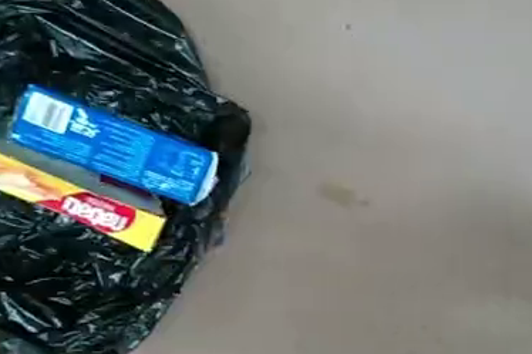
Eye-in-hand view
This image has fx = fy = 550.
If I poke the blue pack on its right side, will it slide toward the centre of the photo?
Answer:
no
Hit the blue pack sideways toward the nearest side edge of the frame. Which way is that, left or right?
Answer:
left
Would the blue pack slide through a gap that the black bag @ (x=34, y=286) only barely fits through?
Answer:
yes
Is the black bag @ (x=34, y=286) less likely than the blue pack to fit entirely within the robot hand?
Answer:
yes
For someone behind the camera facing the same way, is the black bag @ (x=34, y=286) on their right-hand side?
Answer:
no
